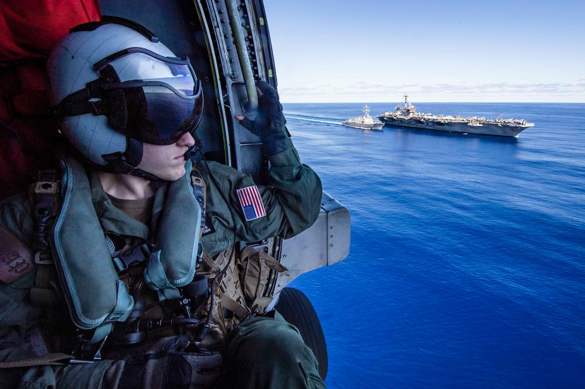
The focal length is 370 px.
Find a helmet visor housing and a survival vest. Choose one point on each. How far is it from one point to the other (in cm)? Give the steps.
Helmet visor housing: at (151, 95), depth ~ 62.2 cm
Survival vest: at (161, 264), depth ~ 66.6 cm
Gap in the image plane ~ 28.9 cm
Depth gap = 66.6 - 62.2 = 4.4 cm
Straight-line distance = sqrt(gap in the image plane**2 + depth gap**2) = sqrt(28.9**2 + 4.4**2) = 29.2 cm
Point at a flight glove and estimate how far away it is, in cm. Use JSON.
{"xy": [268, 120], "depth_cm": 90.7}
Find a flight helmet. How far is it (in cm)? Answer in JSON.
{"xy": [120, 93], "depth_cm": 61.1}
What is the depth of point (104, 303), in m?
0.622
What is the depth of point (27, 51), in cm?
73.8
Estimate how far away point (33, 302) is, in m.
0.633
